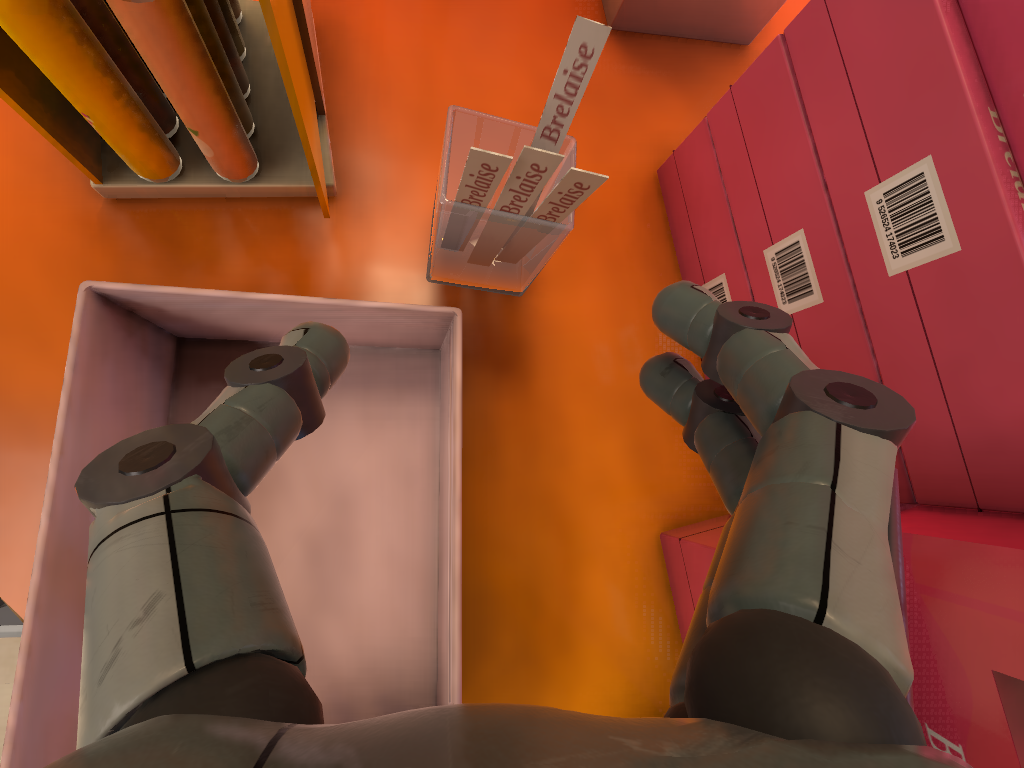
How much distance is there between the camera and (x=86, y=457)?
15.6 cm

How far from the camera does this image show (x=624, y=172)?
0.314 m

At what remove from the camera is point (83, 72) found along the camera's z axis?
0.159 metres

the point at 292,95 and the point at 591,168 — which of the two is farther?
the point at 591,168

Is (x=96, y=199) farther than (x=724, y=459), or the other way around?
(x=96, y=199)

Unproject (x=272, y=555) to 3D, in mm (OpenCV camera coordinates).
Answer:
(-120, 86, 212)

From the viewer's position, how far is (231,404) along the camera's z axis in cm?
8.9

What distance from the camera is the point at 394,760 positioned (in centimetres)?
3.0

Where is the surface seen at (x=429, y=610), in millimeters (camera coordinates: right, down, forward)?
(-44, 121, 227)

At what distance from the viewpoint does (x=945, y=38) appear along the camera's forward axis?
0.158 meters

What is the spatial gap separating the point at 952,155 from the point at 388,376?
26.4cm

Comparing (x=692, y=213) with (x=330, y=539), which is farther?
(x=692, y=213)

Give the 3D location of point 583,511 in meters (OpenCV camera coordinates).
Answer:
(0.044, 0.079, 0.261)

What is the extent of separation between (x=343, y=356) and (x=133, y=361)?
0.129 metres

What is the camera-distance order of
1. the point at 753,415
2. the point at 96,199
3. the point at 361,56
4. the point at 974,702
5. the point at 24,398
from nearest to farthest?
the point at 753,415 → the point at 974,702 → the point at 24,398 → the point at 96,199 → the point at 361,56

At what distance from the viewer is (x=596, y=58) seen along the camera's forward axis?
16.9 centimetres

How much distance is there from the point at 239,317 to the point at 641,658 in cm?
28.7

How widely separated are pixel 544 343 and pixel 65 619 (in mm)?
243

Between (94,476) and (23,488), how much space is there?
0.655 feet

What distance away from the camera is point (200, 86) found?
0.173 meters

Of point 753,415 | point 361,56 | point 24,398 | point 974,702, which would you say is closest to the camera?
point 753,415

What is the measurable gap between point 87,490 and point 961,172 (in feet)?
0.889

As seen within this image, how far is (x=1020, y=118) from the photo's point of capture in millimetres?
149
